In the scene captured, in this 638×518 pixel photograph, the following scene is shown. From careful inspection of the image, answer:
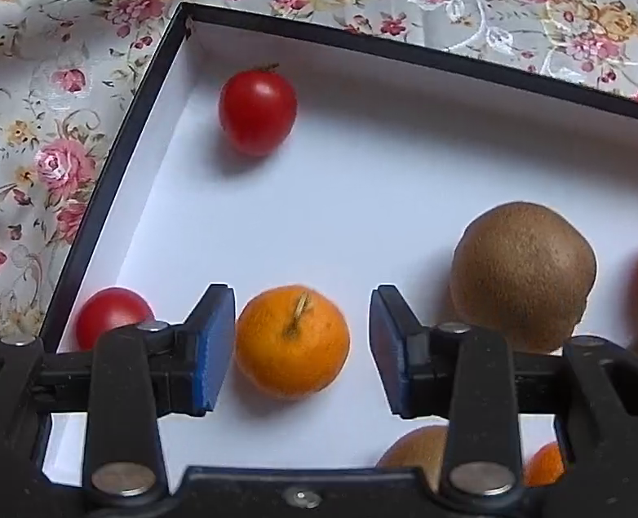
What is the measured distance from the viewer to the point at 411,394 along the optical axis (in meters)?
0.104

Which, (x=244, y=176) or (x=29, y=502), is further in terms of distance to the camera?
(x=244, y=176)

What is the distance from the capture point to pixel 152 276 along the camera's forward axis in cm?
25.7

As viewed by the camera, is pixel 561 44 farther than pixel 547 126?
Yes

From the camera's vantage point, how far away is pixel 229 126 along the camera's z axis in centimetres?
24.2

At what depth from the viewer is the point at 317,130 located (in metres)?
0.265

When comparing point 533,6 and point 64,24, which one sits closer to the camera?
point 64,24

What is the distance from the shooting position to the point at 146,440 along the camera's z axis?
2.81 inches

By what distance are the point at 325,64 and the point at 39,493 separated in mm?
229

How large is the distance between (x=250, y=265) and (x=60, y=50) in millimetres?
140

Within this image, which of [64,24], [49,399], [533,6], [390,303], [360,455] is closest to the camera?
[49,399]

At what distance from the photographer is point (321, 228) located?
255mm

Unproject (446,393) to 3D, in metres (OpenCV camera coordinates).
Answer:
(0.022, 0.024, 0.103)

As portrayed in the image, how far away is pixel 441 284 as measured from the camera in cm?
24.4

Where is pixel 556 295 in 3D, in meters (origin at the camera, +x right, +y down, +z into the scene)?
(0.081, 0.015, 0.200)

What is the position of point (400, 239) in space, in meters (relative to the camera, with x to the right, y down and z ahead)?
(0.033, -0.008, 0.250)

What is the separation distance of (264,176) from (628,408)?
0.201m

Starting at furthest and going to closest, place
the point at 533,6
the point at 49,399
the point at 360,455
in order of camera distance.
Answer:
the point at 533,6 > the point at 360,455 > the point at 49,399

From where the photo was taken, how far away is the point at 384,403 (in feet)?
0.772

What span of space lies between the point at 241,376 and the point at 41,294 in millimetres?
104

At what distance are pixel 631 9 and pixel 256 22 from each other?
20.3 centimetres

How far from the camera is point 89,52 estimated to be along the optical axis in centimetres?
27.4

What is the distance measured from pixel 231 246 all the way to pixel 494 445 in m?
0.197
